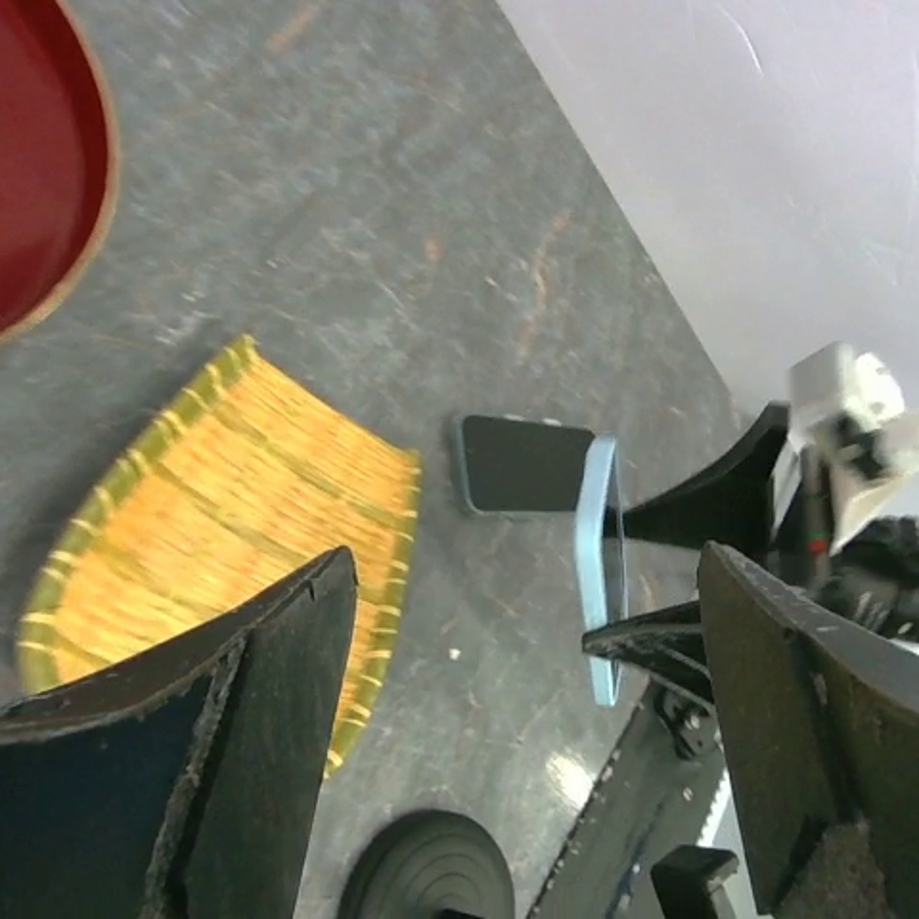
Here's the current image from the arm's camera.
- By how much, and which way, is the red round tray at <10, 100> off to the side of the gripper, in mm?
- The side offset from the fingertips to the red round tray works out to 258 millimeters left.
- By how much, and which way, is the phone at <515, 468> off to the side of the gripper, in mm?
- The side offset from the fingertips to the phone at <515, 468> works out to 11 millimeters left.
- Ignoring left-right and up-down, how far ahead of the fingers along the approach axis is the phone at <515, 468>, in mm?
- The fingertips would draw even with the phone at <515, 468> after a forward move of 264 millimeters.
- How far is the red round tray beyond where the jaws currently end, along the gripper axis, in mm?
- For the fingertips to be even with the red round tray, the arm must advance 293 millimeters.
